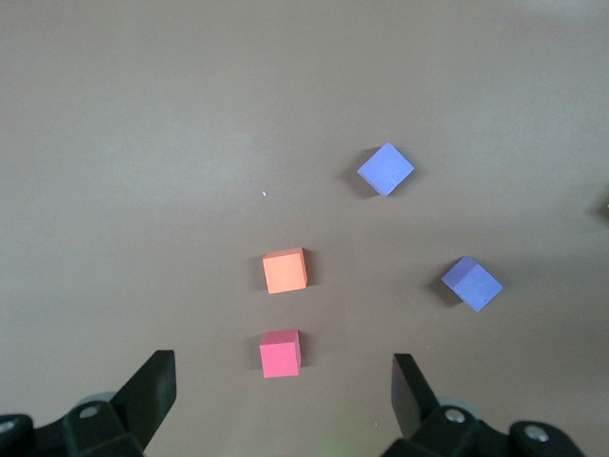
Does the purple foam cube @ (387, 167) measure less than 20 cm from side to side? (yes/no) Yes
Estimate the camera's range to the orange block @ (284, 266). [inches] Its depth is about 23.7 in.
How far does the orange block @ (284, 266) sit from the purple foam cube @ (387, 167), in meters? It's about 0.229 m.
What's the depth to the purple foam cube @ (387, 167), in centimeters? Depth: 57.9 cm.
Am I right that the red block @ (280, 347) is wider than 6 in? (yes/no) No
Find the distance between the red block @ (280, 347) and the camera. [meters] Approximately 0.626 m.
